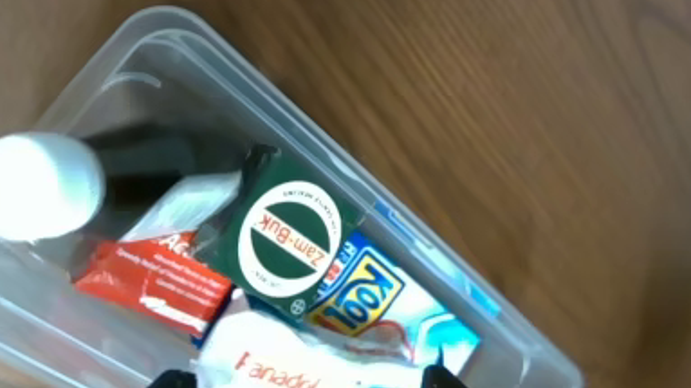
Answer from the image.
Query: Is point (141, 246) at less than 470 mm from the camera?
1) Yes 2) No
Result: 1
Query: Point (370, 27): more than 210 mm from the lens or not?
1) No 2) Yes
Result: 2
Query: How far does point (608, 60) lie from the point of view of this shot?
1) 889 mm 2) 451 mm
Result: 2
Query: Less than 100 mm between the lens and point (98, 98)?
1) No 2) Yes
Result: 1
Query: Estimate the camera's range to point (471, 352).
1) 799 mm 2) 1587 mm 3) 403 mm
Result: 3
